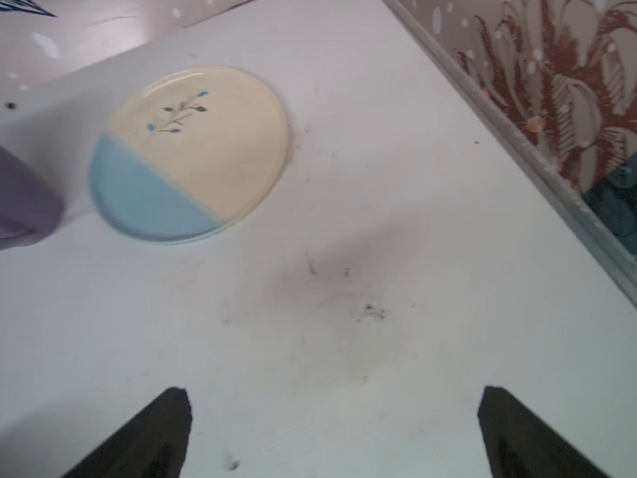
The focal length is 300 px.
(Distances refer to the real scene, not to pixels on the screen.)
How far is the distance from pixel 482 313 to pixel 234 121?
303mm

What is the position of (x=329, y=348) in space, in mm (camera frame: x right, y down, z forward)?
(10, 83, 240)

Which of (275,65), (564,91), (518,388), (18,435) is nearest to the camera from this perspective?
(518,388)

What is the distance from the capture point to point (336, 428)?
221mm

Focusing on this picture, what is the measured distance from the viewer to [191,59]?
38.7 cm

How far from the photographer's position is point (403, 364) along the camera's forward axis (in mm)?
230

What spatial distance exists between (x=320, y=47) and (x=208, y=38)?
15.5 cm

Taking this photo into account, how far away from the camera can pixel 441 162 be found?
289 mm

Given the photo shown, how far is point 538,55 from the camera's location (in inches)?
11.69

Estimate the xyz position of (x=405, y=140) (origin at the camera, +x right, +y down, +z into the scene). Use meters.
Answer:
(0.091, -0.095, 0.302)

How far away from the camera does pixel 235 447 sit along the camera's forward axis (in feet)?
0.73

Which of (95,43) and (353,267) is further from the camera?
(95,43)

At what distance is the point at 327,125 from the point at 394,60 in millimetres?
118

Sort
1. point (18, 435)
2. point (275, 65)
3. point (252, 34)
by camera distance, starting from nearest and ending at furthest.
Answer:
point (18, 435), point (275, 65), point (252, 34)

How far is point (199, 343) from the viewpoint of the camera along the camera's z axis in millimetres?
254

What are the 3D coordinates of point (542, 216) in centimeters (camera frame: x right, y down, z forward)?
(20.4, -1.9, 25.8)

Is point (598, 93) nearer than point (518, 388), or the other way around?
point (518, 388)

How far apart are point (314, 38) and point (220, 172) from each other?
209mm

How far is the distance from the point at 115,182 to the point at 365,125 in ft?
0.89

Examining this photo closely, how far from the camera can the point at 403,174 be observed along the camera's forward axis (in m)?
0.29

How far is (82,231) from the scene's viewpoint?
30.7cm

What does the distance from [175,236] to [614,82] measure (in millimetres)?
417

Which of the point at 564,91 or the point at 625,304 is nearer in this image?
the point at 625,304
